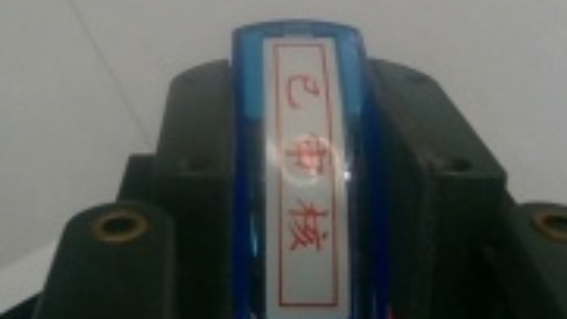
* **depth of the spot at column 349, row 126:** 87 mm
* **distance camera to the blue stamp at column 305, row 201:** 84 mm
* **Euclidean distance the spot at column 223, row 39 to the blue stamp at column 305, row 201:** 149 mm
